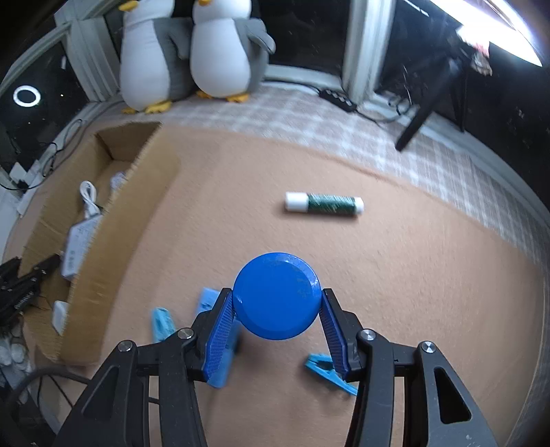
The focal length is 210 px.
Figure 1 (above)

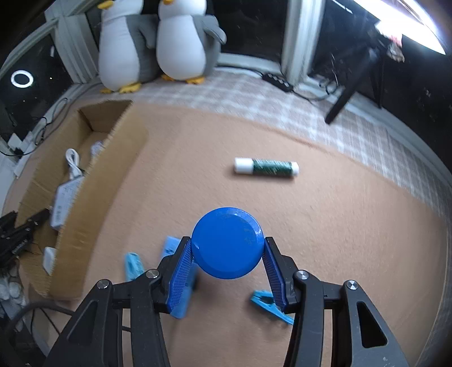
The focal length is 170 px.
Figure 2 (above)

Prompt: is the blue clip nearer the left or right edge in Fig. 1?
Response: left

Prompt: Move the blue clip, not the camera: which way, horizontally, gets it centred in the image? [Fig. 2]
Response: right

